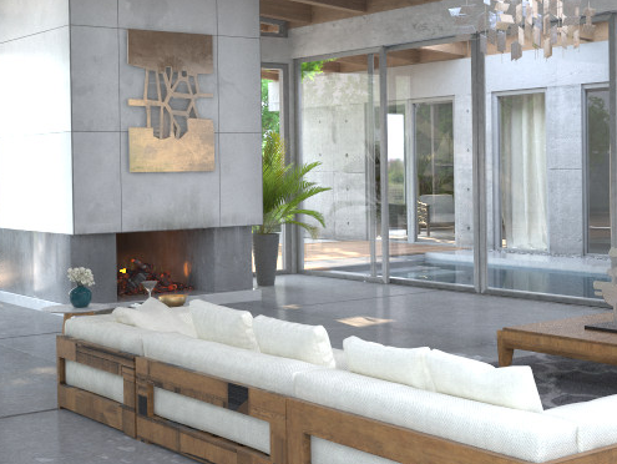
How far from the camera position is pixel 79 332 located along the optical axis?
20.5 feet

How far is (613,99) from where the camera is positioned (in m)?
9.99

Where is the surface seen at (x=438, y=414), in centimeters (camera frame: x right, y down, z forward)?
(45, 63, 381)

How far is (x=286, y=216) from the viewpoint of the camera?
14121 mm

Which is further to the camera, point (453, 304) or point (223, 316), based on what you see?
point (453, 304)

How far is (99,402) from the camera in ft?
19.7

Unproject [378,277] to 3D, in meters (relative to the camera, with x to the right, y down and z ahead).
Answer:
(0.82, 0.53, 12.87)

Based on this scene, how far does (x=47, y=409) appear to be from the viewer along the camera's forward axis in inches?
253

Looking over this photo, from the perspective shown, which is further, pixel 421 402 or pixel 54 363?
pixel 54 363

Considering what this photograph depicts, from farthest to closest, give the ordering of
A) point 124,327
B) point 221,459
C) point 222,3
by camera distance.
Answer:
point 222,3, point 124,327, point 221,459

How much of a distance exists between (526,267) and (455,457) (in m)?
7.53

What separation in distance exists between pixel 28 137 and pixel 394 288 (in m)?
4.18

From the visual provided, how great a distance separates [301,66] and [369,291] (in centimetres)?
343

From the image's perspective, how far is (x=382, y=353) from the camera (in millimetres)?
4324

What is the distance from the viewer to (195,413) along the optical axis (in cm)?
518

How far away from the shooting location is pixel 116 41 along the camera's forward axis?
34.2ft

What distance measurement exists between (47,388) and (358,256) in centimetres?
654

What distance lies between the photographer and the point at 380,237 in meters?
12.8

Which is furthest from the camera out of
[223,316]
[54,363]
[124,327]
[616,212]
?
[616,212]

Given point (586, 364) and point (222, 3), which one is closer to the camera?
point (586, 364)

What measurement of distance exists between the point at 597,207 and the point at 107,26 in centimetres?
488

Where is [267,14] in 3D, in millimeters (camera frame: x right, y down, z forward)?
(-491, -2607, 13205)

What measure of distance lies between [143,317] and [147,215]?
15.1ft
